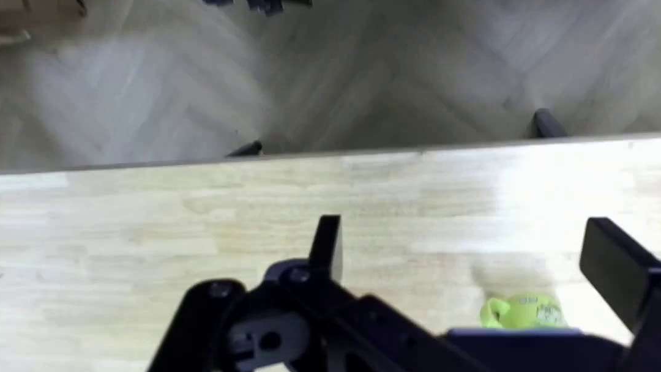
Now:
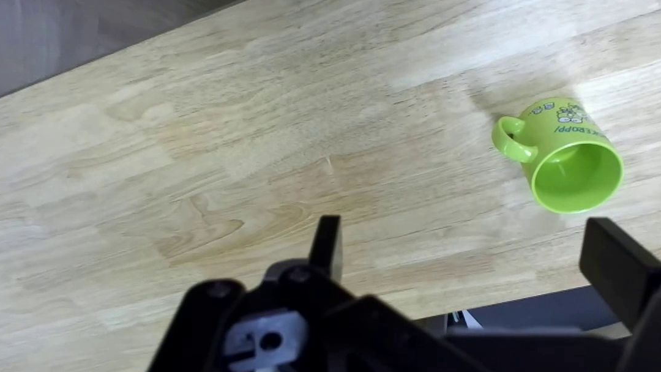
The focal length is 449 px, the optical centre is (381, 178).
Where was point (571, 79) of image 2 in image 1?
[555, 283]
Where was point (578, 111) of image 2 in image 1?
[554, 312]
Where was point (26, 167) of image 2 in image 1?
[101, 223]
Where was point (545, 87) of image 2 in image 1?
[533, 283]
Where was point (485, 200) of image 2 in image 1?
hidden
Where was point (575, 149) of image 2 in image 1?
hidden
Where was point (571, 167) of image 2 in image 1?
hidden
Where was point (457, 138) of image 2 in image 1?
[453, 302]
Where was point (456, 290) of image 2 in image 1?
out of view
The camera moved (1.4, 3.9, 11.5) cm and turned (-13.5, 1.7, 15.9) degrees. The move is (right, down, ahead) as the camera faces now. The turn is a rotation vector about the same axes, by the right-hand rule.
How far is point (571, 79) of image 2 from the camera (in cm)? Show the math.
In image 1: (555, 283)
Lens distortion: small
Corrected for the turn = (555, 283) rotated by (13.5, -1.7, -15.9) degrees = (545, 128)
Parallax in y = 128 - 79 = 49 px
Pixels from centre = 128 - 178 = -50 px
Depth = (focal length * move down - pixels from centre * move ahead) / parallax = (449 * 3.9 - (-50) * 11.5) / 49 = (1751.1 - (-575)) / 49 = 2326.1 / 49 = 47.5 cm
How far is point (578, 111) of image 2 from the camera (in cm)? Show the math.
In image 1: (554, 312)
Lens distortion: small
Corrected for the turn = (554, 312) rotated by (13.5, -1.7, -15.9) degrees = (549, 155)
Parallax in y = 155 - 111 = 44 px
Pixels from centre = 155 - 178 = -23 px
Depth = (focal length * move down - pixels from centre * move ahead) / parallax = (449 * 3.9 - (-23) * 11.5) / 44 = (1751.1 - (-264.5)) / 44 = 2015.6 / 44 = 45.8 cm
